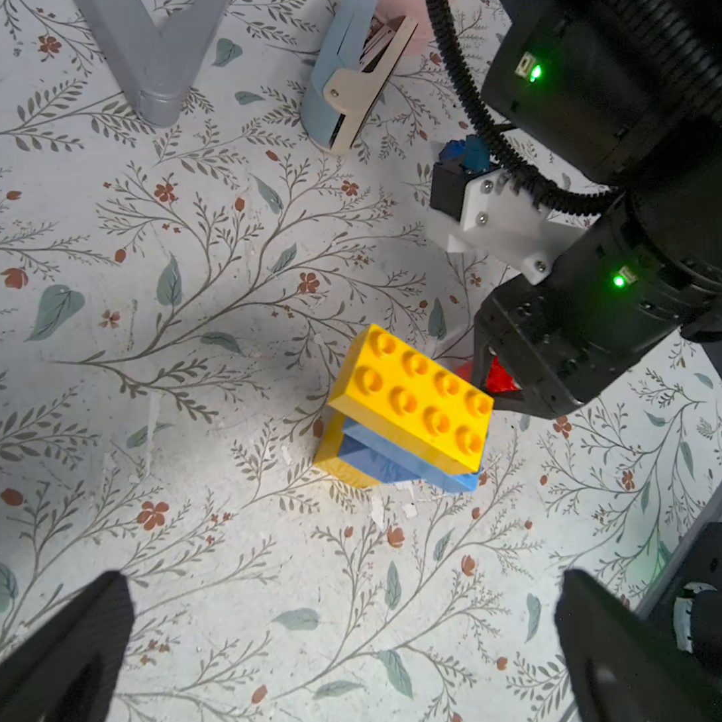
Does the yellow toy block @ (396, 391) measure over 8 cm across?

Nope.

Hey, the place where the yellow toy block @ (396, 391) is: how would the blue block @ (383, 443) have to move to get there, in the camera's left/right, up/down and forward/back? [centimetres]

right: 0 / up: 2 / back: 2

